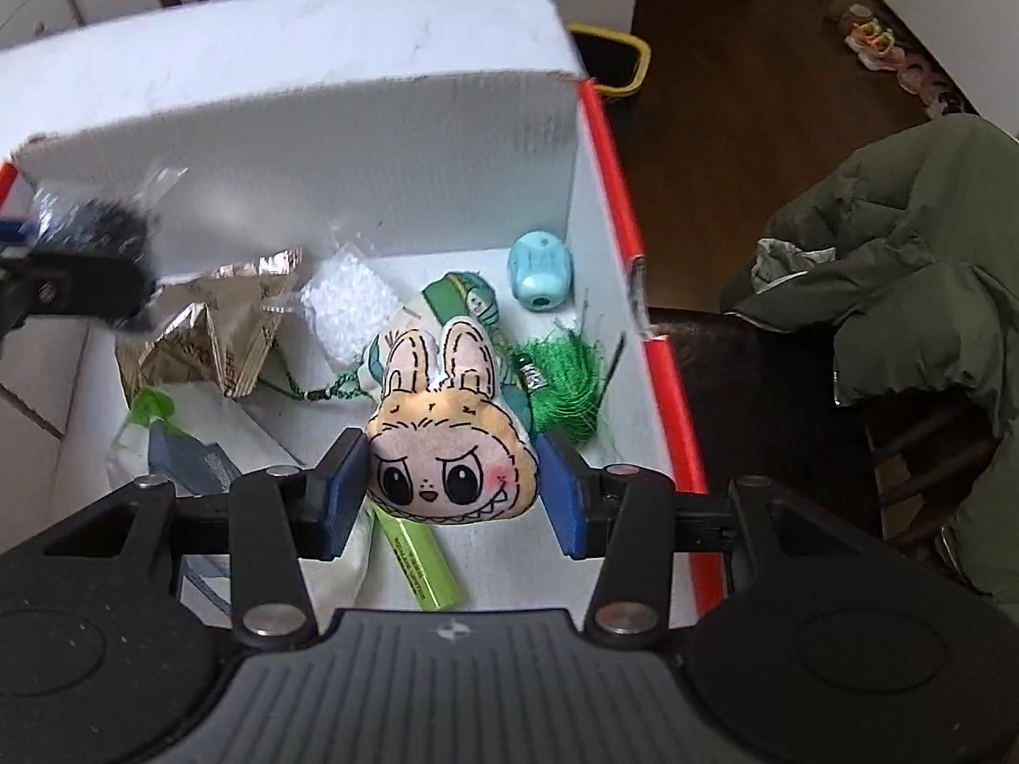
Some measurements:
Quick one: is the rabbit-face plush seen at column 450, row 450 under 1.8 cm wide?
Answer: no
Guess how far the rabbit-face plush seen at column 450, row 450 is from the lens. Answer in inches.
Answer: Approximately 5.2 in.
